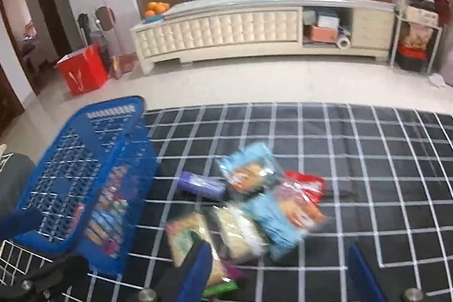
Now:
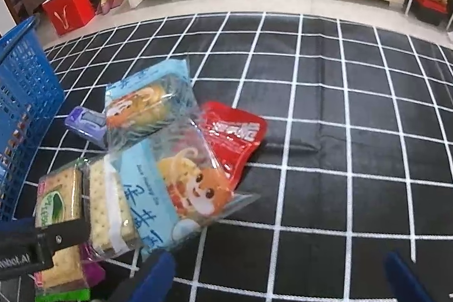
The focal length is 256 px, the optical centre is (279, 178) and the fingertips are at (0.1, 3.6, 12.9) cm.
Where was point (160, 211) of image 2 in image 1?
[285, 228]
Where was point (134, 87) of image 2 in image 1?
[241, 164]
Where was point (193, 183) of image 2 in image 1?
[302, 213]
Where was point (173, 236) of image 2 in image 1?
[296, 239]
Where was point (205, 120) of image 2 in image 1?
[291, 182]
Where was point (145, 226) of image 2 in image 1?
[278, 236]
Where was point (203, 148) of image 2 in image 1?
[301, 196]
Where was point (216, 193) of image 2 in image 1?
[316, 217]
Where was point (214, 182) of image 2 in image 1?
[313, 211]
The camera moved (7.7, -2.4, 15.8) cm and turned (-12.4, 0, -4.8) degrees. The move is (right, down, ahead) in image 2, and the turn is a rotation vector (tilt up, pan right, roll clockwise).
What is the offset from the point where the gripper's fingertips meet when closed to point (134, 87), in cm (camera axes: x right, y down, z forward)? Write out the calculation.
Match in image 1: (241, 164)
Lens distortion: too large to triangulate
Estimated depth ≈ 18.5 cm
Right of the camera ≈ -12.5 cm
Down from the camera ≈ -7.8 cm
From the fingertips = (right, down, depth) - fingertips = (-12.5, -7.8, 18.5) - (0.1, 3.6, 12.9) = (-12.6, -11.4, 5.6) cm
If I closed now, would that point be between the fingertips? no
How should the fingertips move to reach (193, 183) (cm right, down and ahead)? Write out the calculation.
Match in image 1: (302, 213)
Lens distortion: small
Corrected for the turn = (302, 213) rotated by (12.4, 0, 4.8) degrees = (301, 159)
Shift in x = 301 - 193 = 108 px
Pixels from centre = 301 - 279 = 22 px
Depth = (focal length * move right - pixels from centre * move ahead) / shift = (256 * 7.7 - 22 * 15.8) / 108 = (1971.2 - 347.6) / 108 = 1623.6 / 108 = 15.0 cm
Right of the camera ≈ -5.3 cm
Down from the camera ≈ 0.3 cm
From the fingertips = (right, down, depth) - fingertips = (-5.3, 0.3, 15.0) - (0.1, 3.6, 12.9) = (-5.4, -3.3, 2.1) cm
If I closed now, would that point be between the fingertips? no
